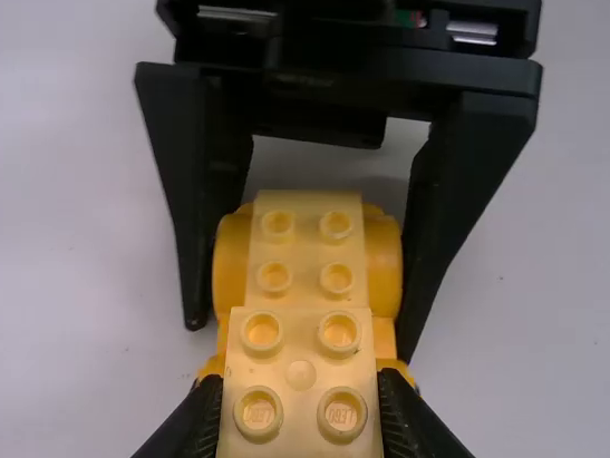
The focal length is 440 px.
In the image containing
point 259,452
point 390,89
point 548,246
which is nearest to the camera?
point 259,452

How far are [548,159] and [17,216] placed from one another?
0.223m

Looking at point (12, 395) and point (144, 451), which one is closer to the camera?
point (144, 451)

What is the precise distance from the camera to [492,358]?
14.3cm

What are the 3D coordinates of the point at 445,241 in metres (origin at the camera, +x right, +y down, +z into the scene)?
(0.037, 0.003, 0.115)

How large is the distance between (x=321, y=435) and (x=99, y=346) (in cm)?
9.2

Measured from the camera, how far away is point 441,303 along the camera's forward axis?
0.503ft

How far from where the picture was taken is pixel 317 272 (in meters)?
0.112

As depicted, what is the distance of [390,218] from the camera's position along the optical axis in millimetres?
133

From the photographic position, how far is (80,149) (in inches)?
7.51

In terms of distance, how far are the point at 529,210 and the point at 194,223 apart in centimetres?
13.3

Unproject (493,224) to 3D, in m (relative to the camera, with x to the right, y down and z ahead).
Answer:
(0.074, -0.002, 0.172)

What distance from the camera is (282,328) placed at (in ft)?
0.322

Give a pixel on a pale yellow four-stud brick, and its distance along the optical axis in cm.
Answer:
(300, 352), 9.6 cm

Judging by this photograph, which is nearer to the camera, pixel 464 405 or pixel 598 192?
pixel 464 405

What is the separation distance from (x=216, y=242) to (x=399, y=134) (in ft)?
0.362

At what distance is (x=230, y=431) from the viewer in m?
0.086

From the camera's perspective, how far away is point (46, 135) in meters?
0.195
